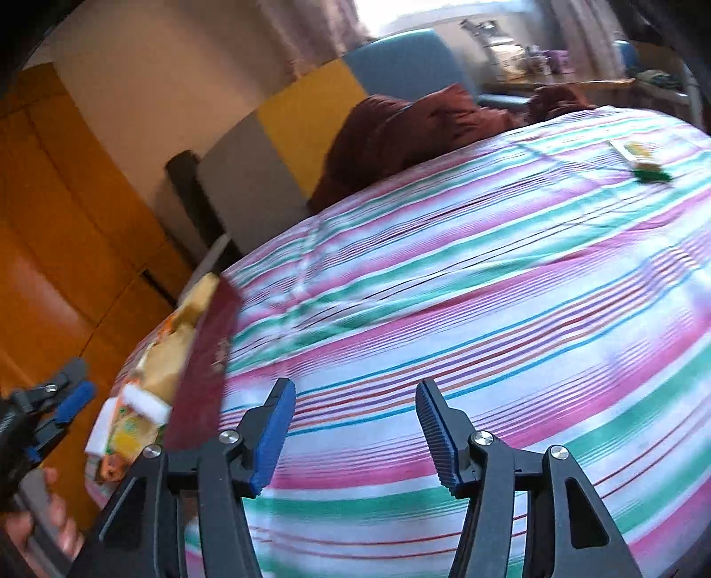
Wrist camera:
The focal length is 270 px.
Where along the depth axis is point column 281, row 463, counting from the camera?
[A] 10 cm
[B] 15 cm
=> B
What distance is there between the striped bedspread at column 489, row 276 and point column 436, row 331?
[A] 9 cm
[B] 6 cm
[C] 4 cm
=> B
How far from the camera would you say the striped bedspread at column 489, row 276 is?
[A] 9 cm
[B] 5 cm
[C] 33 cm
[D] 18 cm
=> D
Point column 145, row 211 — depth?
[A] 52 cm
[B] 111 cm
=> B
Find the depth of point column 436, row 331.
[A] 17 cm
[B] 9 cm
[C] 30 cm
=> A
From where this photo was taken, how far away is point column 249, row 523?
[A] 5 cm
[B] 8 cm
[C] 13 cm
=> C
